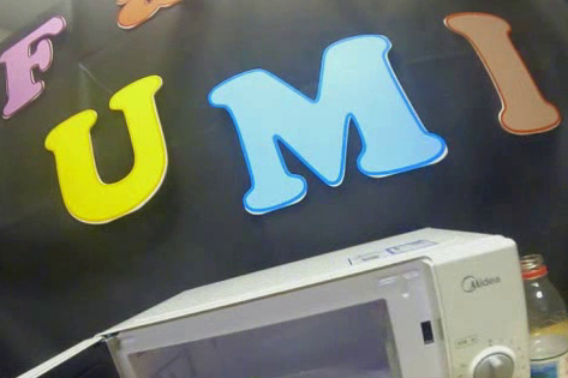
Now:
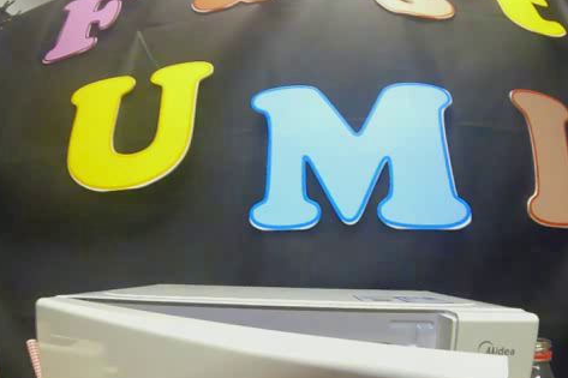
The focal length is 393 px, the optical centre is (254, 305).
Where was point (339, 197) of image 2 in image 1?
[318, 164]
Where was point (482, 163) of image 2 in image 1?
[441, 94]
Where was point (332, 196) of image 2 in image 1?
[311, 165]
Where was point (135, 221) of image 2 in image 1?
[145, 241]
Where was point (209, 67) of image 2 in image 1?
[157, 79]
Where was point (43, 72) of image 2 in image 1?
[8, 127]
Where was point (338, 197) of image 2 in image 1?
[317, 164]
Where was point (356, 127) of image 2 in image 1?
[311, 95]
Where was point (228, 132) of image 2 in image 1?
[199, 134]
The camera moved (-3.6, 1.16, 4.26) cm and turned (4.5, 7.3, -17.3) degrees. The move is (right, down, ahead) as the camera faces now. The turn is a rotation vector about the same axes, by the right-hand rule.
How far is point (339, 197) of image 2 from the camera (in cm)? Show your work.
In image 1: (318, 164)
Lens distortion: too large to triangulate
Estimated depth: about 56.9 cm
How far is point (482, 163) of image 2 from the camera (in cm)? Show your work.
In image 1: (441, 94)
Lens distortion: too large to triangulate
Estimated depth: about 51.7 cm
